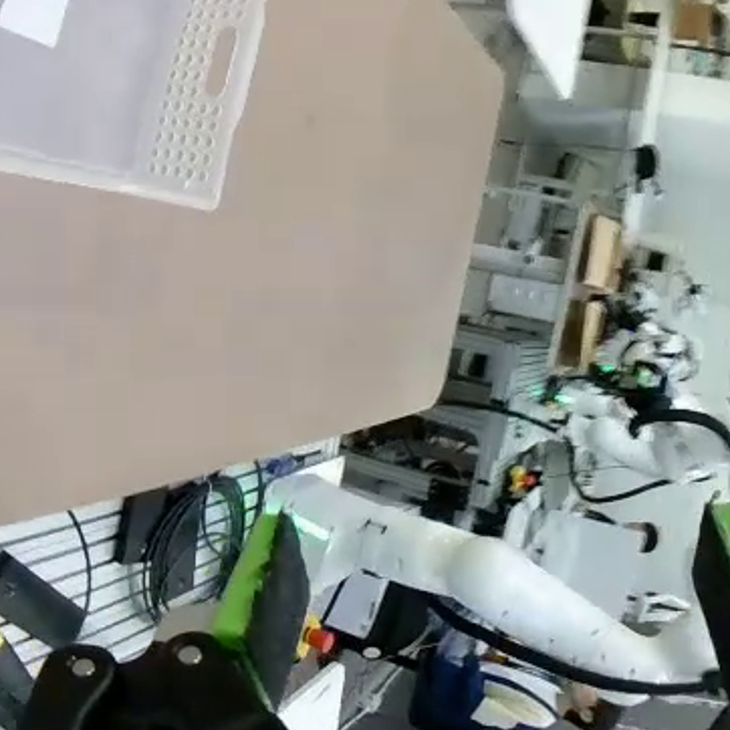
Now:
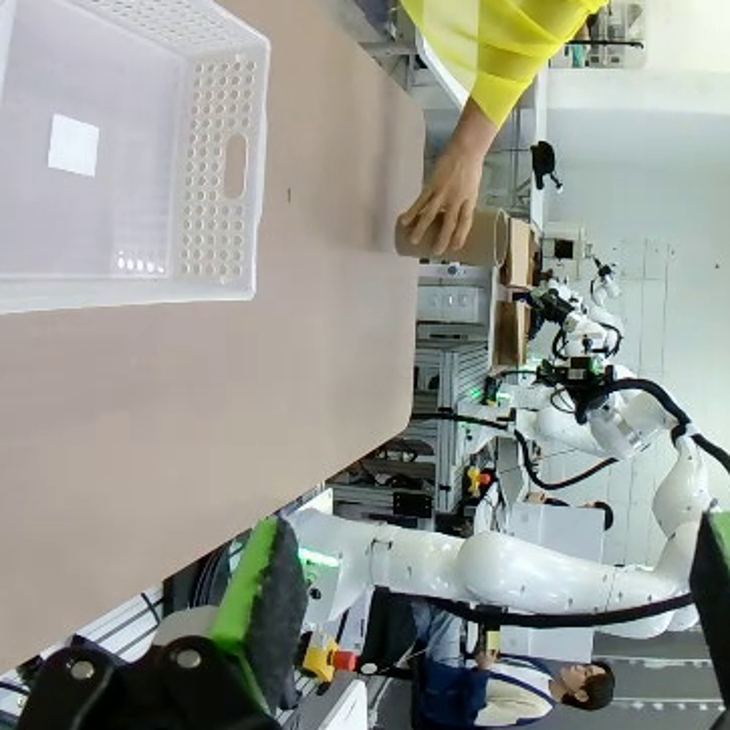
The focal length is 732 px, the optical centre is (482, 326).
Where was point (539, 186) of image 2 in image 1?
[638, 190]
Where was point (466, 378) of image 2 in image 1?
[527, 373]
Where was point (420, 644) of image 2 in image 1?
[433, 636]
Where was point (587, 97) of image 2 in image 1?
[703, 108]
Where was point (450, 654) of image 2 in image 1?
[459, 652]
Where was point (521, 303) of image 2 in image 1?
[596, 305]
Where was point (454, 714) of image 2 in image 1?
[455, 712]
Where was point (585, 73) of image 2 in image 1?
[704, 83]
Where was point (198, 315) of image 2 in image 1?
[169, 225]
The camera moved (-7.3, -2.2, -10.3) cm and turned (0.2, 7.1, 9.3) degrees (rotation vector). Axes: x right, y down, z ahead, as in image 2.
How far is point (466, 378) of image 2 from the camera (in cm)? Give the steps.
Match in image 1: (527, 373)
Lens distortion: small
Corrected for the turn = (527, 373) rotated by (-0.2, -7.1, -9.3) degrees = (444, 375)
Shift in x = 444 - 466 = -22 px
Pixels from centre = 444 - 482 = -38 px
Depth = (focal length · move right - pixels from centre · move ahead) / shift = (732 · (-7.3) - (-38) · (-10.3)) / (-22) = (-5343.6 - 391.4) / (-22) = -5735 / (-22) = 260.7 cm
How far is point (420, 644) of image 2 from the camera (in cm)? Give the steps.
Match in image 1: (433, 636)
Lens distortion: too large to triangulate
Depth ≈ 302.3 cm
